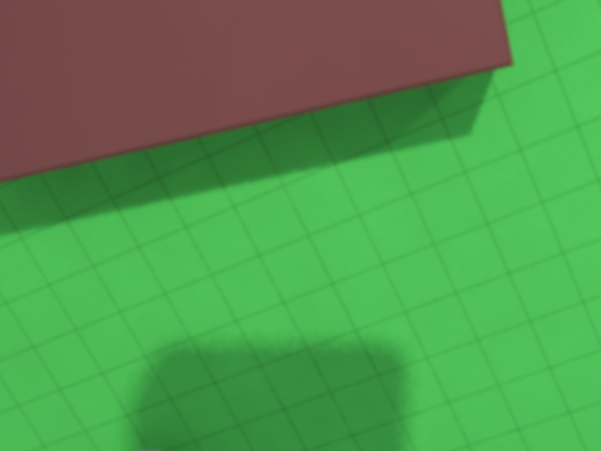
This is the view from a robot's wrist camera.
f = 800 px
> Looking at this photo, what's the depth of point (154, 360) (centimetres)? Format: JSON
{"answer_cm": 16}
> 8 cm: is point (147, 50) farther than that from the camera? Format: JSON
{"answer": true}
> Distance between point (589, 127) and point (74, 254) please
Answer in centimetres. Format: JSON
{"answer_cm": 10}
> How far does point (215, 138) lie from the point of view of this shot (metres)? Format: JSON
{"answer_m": 0.14}
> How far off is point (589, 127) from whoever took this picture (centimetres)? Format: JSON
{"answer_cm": 13}
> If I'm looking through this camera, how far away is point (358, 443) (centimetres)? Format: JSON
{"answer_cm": 16}
